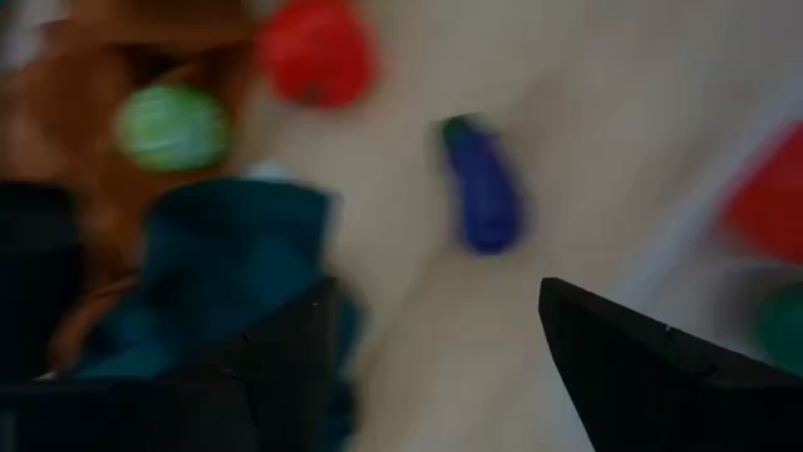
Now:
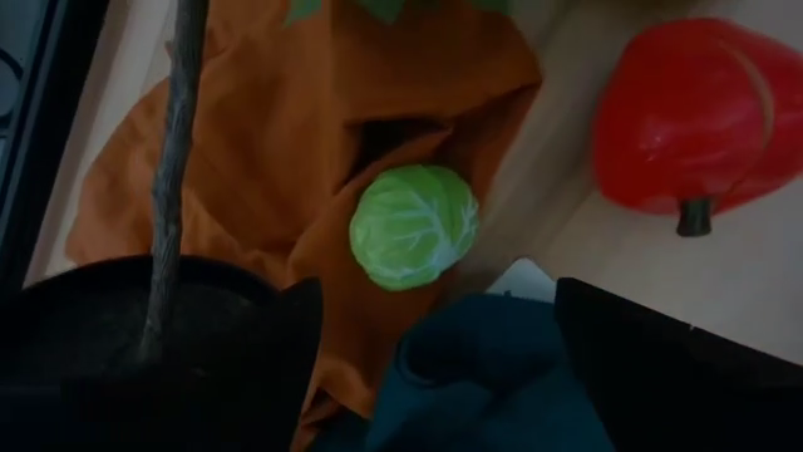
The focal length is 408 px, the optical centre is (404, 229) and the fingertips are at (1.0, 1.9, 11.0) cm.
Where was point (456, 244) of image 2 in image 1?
[189, 133]
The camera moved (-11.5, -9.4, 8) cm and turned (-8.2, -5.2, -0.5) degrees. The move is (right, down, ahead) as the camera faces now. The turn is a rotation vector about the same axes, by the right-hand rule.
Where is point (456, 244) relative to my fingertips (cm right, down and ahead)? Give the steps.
In image 1: (189, 133)
Lens distortion: small
Corrected for the turn = (189, 133) rotated by (8.2, 5.2, 0.5) degrees = (227, 73)
Disparity in x = 227 − 456 = -229 px
Pixels from centre = 227 − 404 = -177 px
Depth = (focal length × move right − pixels from centre × move ahead) / disparity = (408 × (-11.5) − (-177) × 8) / (-229) = (-4692 − (-1416)) / (-229) = -3276 / (-229) = 14.3 cm
Right of the camera = (x − centre x) × depth / focal length = (456 − 404) × 14.3 / 408 = 1.8 cm
Down from the camera = (y − centre y) × depth / focal length = (244 − 229) × 14.3 / 408 = 0.5 cm
From the fingertips = (right, down, depth) − fingertips = (1.8, 0.5, 14.3) − (1.0, 1.9, 11.0) = (0.8, -1.4, 3.3) cm
Between the fingers? no
